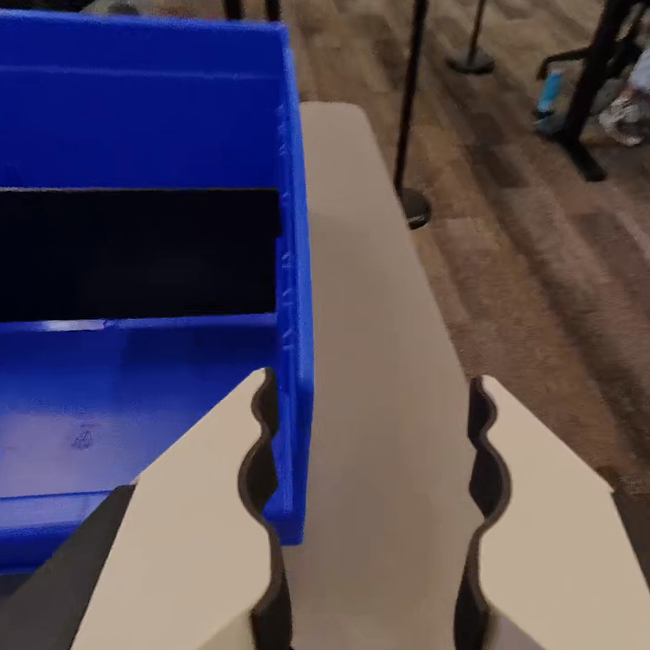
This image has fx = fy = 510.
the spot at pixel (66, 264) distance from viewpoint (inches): 10.8
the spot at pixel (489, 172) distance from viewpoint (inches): 79.5
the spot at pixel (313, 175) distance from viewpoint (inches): 17.1
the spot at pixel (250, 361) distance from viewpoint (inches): 11.2
